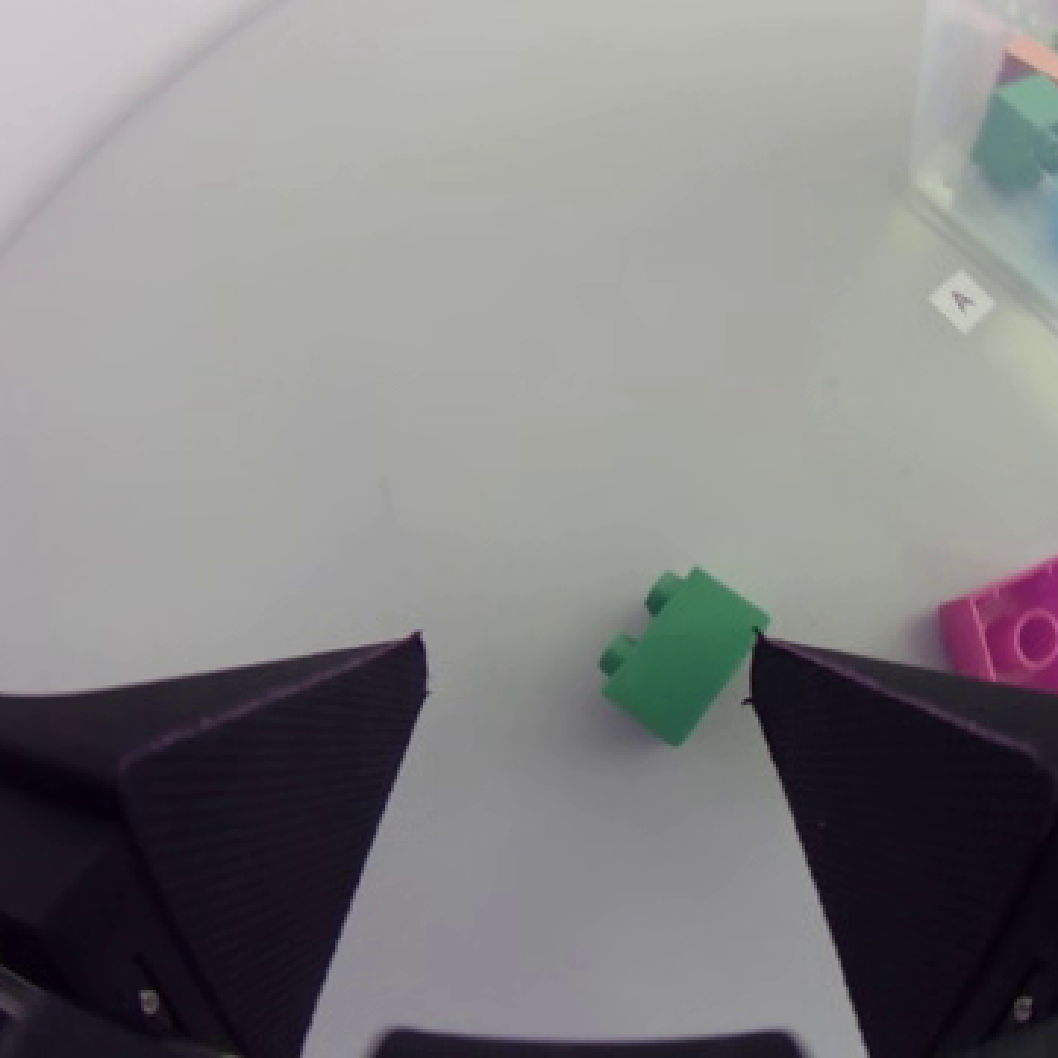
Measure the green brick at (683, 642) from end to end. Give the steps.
True size ≈ 3.1 cm
Endpoints: (632, 712), (725, 587)
Apparent size = √((725 − 632)² + (712 − 587)²) = 156 px
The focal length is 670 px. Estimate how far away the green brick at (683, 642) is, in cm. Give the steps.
Distance = focal length × true size / apparent size = 670 × 3.1 / 156 = 13.3 cm
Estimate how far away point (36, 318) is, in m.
0.24
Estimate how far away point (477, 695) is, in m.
0.16
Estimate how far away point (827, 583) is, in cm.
15.4
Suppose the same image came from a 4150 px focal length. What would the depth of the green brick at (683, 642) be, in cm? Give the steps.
Distance = focal length × true size / apparent size = 4150 × 3.1 / 156 = 82.5 cm
